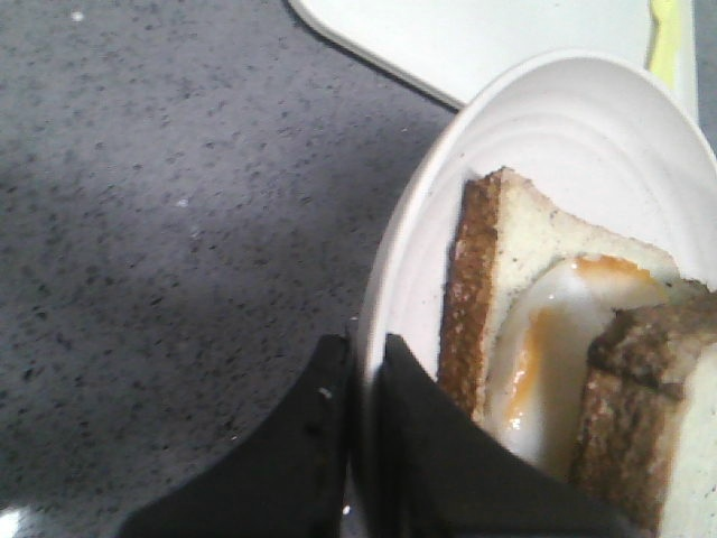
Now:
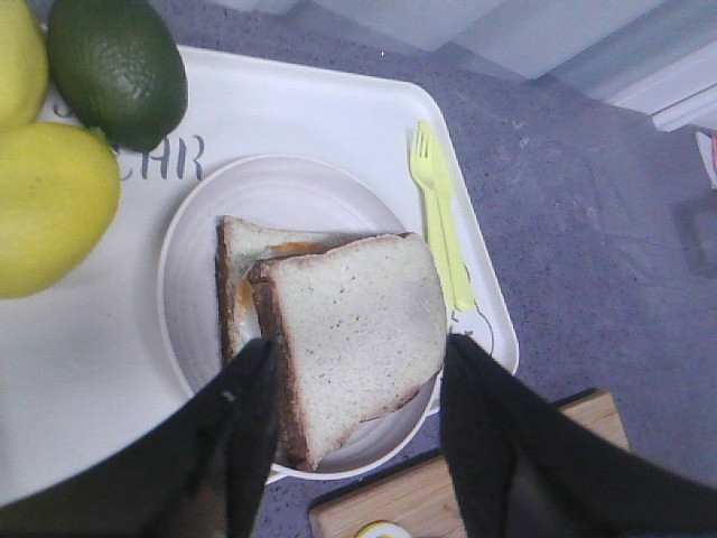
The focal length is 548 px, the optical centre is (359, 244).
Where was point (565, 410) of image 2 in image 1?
out of view
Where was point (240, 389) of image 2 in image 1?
on the gripper
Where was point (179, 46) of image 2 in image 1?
out of view
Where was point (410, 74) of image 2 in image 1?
out of view
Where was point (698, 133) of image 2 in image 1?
out of view
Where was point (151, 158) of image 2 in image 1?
out of view
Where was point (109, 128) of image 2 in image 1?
out of view
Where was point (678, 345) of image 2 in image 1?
out of view
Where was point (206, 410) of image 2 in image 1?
on the gripper
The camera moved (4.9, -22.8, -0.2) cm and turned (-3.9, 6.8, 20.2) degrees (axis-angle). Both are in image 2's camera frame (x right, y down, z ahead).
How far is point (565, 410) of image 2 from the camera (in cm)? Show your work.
In image 1: out of view, so can't triangulate
Depth ≈ 47.5 cm
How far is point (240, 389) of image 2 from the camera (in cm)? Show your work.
In image 1: it moves with the camera, so can't triangulate
Depth ≈ 9.2 cm
